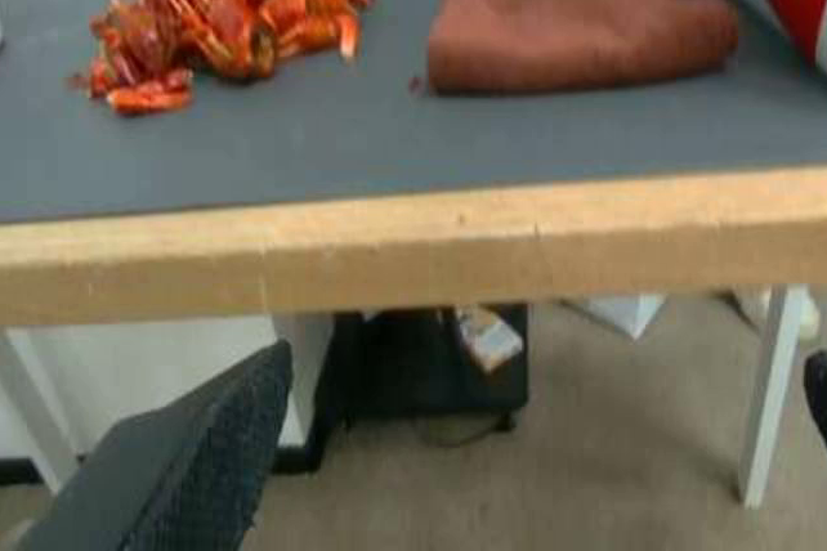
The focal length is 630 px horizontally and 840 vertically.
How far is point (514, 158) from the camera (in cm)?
26.0
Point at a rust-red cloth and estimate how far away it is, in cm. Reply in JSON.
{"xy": [591, 14], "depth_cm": 32.5}
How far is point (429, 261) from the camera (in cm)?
23.0
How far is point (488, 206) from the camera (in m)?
0.238
